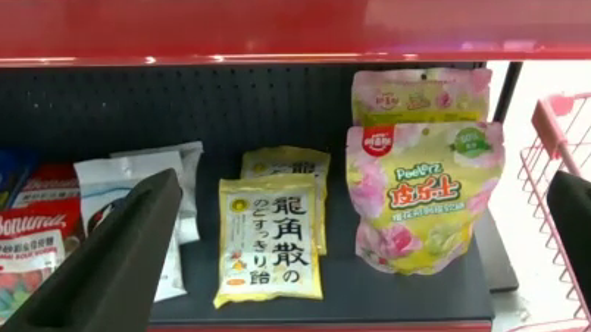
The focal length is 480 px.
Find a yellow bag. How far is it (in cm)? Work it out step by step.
Position in the image: (269, 262)
Endpoints: (220, 242), (313, 237)
Apparent span = √((313 - 220)² + (242 - 237)²) = 93 px
Real span ≈ 11.8 cm
Distance from the camera = focal length · real span / apparent span = 480 · 11.8 / 93 = 60.9 cm
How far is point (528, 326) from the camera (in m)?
1.11
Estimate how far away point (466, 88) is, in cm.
58.2
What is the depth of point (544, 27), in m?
0.27
